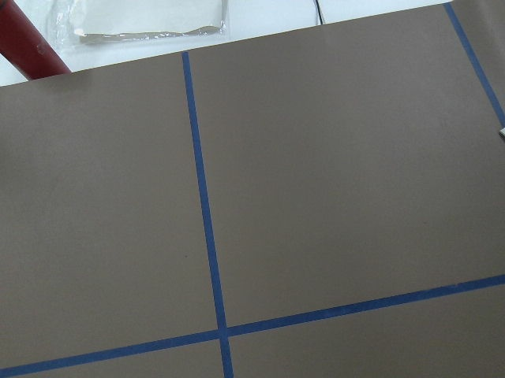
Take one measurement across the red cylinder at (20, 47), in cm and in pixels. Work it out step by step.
Real size ≈ 6.0 cm
Edge pixels: (7, 58), (39, 33)
Size in the image = √((39 - 7)² + (58 - 33)²) = 41 px
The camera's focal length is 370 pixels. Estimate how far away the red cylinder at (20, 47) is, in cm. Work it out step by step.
Distance from the camera = focal length × real size / size in the image = 370 × 6.0 / 41 = 54.1 cm
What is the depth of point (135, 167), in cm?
49.2
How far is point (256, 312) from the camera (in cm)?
42.0
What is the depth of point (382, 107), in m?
0.498
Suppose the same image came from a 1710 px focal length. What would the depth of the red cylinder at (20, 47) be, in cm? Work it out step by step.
Distance from the camera = focal length × real size / size in the image = 1710 × 6.0 / 41 = 250.2 cm
